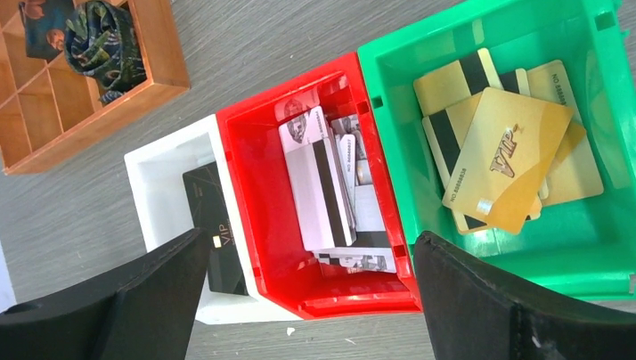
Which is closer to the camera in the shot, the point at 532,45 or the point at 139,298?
the point at 139,298

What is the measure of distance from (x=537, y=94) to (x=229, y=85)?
26.7 cm

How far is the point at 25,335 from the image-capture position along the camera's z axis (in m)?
0.056

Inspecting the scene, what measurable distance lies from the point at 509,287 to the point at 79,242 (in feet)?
1.979

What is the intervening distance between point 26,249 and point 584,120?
2.541 ft

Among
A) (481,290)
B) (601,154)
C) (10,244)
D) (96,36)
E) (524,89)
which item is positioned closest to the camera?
(481,290)

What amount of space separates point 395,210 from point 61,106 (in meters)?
0.435

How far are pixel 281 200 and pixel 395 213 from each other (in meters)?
0.118

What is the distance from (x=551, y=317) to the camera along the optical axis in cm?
6.4

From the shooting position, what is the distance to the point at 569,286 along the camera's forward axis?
216mm

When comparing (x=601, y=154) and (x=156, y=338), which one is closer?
(x=156, y=338)

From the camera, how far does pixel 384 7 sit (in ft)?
0.981

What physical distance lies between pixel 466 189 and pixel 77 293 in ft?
0.780

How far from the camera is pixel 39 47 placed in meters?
0.431

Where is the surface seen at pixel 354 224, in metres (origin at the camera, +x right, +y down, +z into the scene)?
(0.029, 0.034, 0.297)

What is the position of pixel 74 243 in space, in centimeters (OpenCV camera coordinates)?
(-35.5, 9.3, 55.3)

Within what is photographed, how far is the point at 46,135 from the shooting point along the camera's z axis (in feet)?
1.678

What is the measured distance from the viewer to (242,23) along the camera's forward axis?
367mm

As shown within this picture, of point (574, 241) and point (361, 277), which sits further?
point (361, 277)

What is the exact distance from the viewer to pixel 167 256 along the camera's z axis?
0.113m

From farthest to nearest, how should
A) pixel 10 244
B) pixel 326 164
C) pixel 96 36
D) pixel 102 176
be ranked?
pixel 10 244 → pixel 102 176 → pixel 96 36 → pixel 326 164

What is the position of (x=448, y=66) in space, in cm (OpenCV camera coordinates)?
(9.0, -7.8, 26.6)

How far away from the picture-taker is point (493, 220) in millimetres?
256
